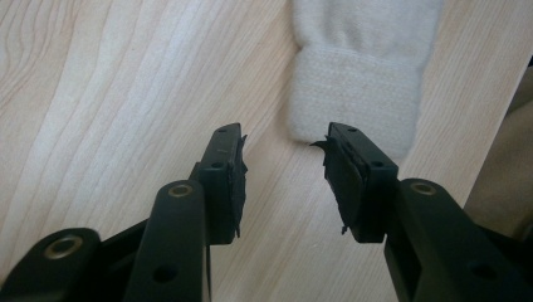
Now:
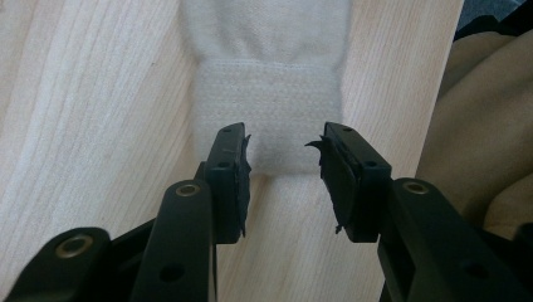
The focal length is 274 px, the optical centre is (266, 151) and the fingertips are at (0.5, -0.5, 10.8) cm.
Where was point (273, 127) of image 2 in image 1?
[359, 110]
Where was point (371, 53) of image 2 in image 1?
[448, 63]
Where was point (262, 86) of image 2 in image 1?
[354, 73]
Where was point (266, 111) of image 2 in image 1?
[355, 95]
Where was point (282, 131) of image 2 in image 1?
[366, 114]
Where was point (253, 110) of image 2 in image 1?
[344, 92]
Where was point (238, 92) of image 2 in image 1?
[333, 76]
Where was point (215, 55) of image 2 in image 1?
[318, 42]
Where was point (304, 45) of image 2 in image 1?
[396, 45]
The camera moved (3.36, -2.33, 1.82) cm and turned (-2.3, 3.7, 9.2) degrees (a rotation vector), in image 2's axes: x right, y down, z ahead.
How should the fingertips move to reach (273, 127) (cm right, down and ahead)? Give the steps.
In image 1: (359, 110)
Lens distortion: small
Corrected for the turn = (359, 110) rotated by (2.3, -3.7, -9.2) degrees = (332, 87)
Shift in x = 332 - 273 = 59 px
Pixels from centre = 332 - 266 = 66 px
Depth = (focal length * move right - pixels from centre * move ahead) / shift = (274 * 3.36 - 66 * 1.82) / 59 = (920.64 - 120.12) / 59 = 800.52 / 59 = 13.6 cm
Right of the camera = (x - centre x) * depth / focal length = (273 - 266) * 13.6 / 274 = 0.3 cm
Down from the camera = (y - centre y) * depth / focal length = (127 - 151) * 13.6 / 274 = -1.2 cm
Offset = (right, down, depth) - fingertips = (0.3, -1.2, 13.6) - (0.5, -0.5, 10.8) = (-0.2, -0.7, 2.8) cm
Is that point where the fingertips would close? no
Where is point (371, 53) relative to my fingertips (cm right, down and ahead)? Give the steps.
In image 1: (448, 63)
Lens distortion: small
Corrected for the turn = (448, 63) rotated by (2.3, -3.7, -9.2) degrees = (410, 28)
Shift in x = 410 - 371 = 39 px
Pixels from centre = 410 - 266 = 144 px
Depth = (focal length * move right - pixels from centre * move ahead) / shift = (274 * 3.36 - 144 * 1.82) / 39 = (920.64 - 262.08) / 39 = 658.56 / 39 = 16.9 cm
Right of the camera = (x - centre x) * depth / focal length = (371 - 266) * 16.9 / 274 = 6.5 cm
Down from the camera = (y - centre y) * depth / focal length = (53 - 151) * 16.9 / 274 = -6.0 cm
Offset = (right, down, depth) - fingertips = (6.5, -6.0, 16.9) - (0.5, -0.5, 10.8) = (6.0, -5.5, 6.1) cm
Is that point where the fingertips would close? no
